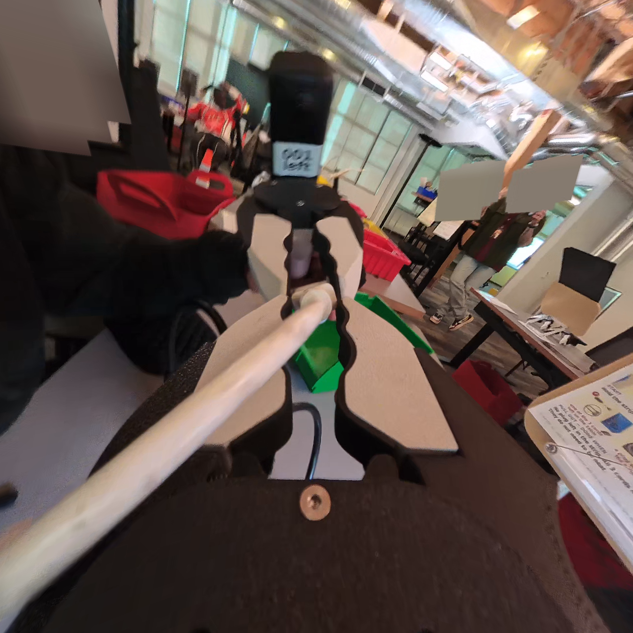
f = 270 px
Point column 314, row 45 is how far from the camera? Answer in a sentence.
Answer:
I'd say 4.81 meters.
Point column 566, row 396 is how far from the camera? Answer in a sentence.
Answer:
I'd say 0.38 meters.
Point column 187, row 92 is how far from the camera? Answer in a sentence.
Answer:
I'd say 3.30 meters.
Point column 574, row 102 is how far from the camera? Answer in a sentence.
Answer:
I'd say 3.03 meters.
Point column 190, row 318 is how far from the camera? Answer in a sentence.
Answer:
I'd say 0.45 meters.
